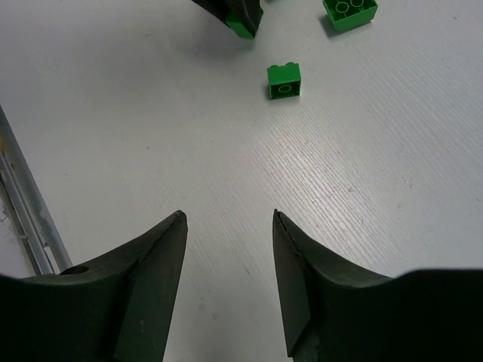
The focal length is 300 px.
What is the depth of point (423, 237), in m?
0.272
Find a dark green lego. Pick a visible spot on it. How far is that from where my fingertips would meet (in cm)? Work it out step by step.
Where the fingertips would meet: pixel (229, 218), depth ≈ 14.9 cm
Dark green lego: pixel (284, 77), depth ≈ 29.0 cm
Forward = object depth − fingertip depth = 29.0 − 14.9 = 14.1 cm
Right of the fingertips ≈ 4.8 cm
Down from the fingertips ≈ -12.3 cm
Straight-line distance = √(forward² + right² + down²) = √(14.1² + 4.8² + (-12.3)²) = 19.3 cm
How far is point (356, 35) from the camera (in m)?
0.322
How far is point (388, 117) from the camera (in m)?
0.299
